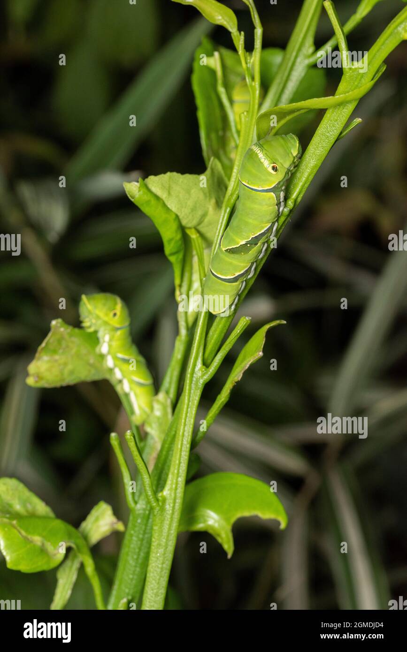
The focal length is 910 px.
Between the thin green branch at x=224, y=96 and the spot at x=273, y=177, the nearer to the camera turns out to be the spot at x=273, y=177.
The vector from the green plant stem at x=175, y=478 to the thin green branch at x=224, y=96 has a length of eight centimetres.
As far as I can tell, the curled leaf at x=227, y=505 is nineteen centimetres from the camera.
Along the camera's viewing axis, the spot at x=241, y=507 is nineteen centimetres out.
In camera coordinates, the spot at x=170, y=504 has a depth of eighteen centimetres.
Looking through the camera, the green plant stem at x=175, y=478 is about eighteen centimetres away.
